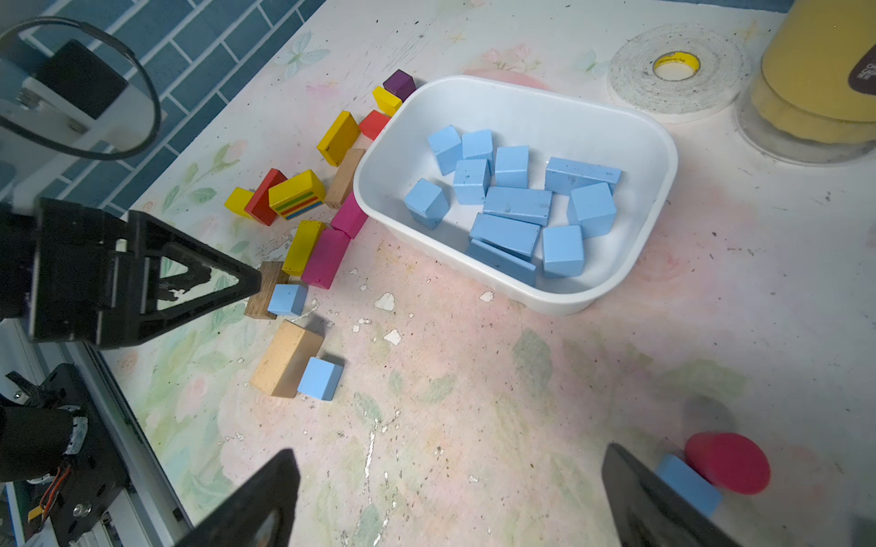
Question: How much more must the gripper move forward for its fingers to be level with the red cylinder, in cm? Number only.
Answer: 5.5

Question: Can you tell me how I should move the hand, sideways, vertically and forward or back, to get to the loose blue block, in cm?
Answer: right 15.0, down 10.0, forward 5.7

Question: How much left-right adjustment before the fingers are lined up with the red cylinder, in cm?
Answer: right 16.4

